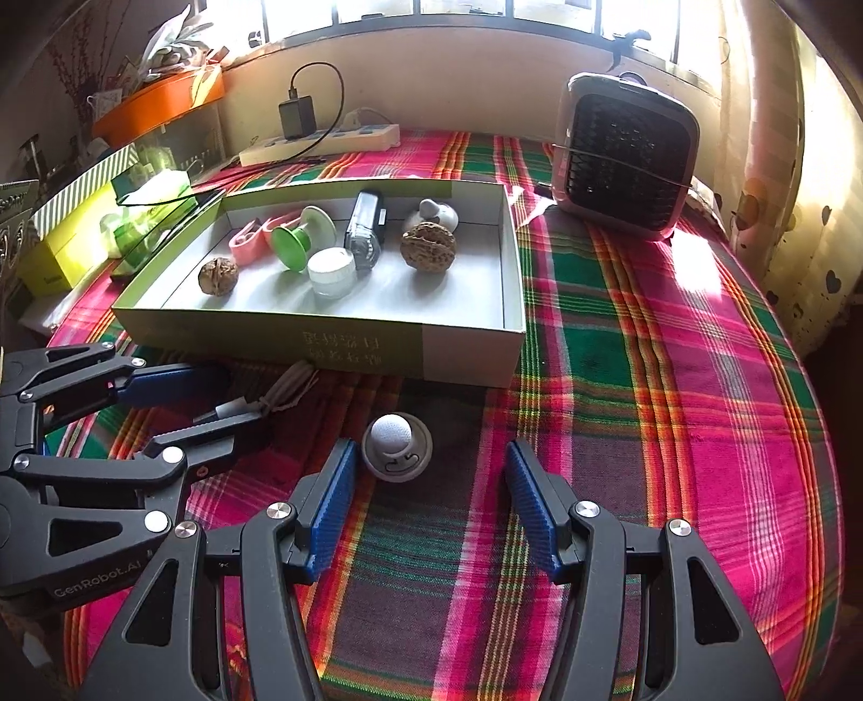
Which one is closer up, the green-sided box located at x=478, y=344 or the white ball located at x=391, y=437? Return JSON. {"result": "white ball"}
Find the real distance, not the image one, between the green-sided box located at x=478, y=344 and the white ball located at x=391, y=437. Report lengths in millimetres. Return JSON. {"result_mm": 47}
